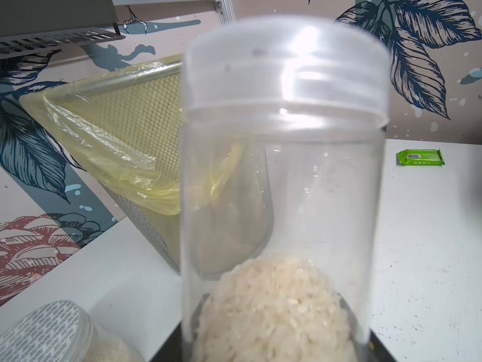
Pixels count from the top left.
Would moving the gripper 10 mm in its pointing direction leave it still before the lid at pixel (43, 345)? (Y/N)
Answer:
Y
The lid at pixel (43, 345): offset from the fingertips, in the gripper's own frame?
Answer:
left 0.190 m / down 0.105 m / forward 0.036 m
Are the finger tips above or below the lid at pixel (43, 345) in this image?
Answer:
above
